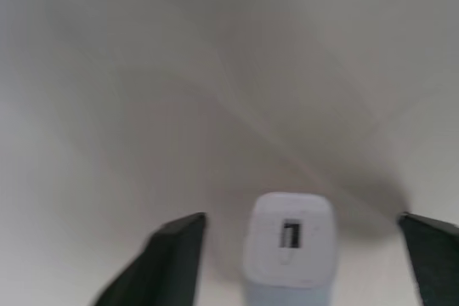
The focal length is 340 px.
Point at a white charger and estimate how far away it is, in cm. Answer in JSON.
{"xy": [290, 250], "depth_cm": 8.7}
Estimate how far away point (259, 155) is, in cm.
9.7
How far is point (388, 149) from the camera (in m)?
0.093
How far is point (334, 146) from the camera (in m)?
0.094
